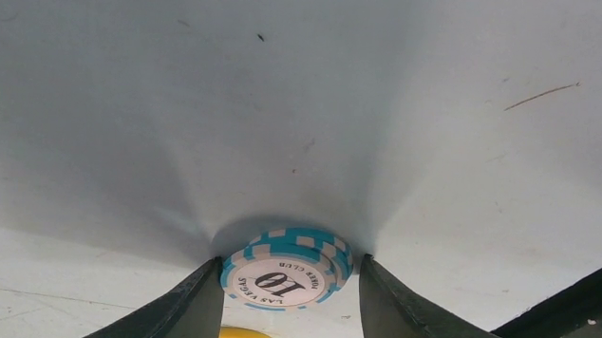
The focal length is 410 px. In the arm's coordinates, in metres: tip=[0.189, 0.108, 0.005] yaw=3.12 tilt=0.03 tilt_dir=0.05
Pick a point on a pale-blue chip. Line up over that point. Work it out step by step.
Pale-blue chip: pixel (286, 275)
Going straight down, the gripper lands at: (290, 268)
Gap right in the image ≈ -0.001 m
Gap up in the image ≈ 0.009 m
Image right, in the arm's axes = (cos(yaw), sin(yaw)) = (cos(3.12), sin(3.12)) = (-1.000, 0.022)
Image up, in the arm's axes = (-sin(yaw), cos(yaw)) = (-0.022, -1.000)
Move = gap right × image right + gap up × image up = -0.001 × (-1.000, 0.022) + 0.009 × (-0.022, -1.000) = (0.001, -0.009) m
Goal = tip + move = (0.189, 0.108) + (0.001, -0.009) = (0.190, 0.099) m
Distance to move = √(0.001² + (-0.009)²) = 0.009 m
Lined up to begin with (within 0.02 m)? 0.009 < 0.02, so yes
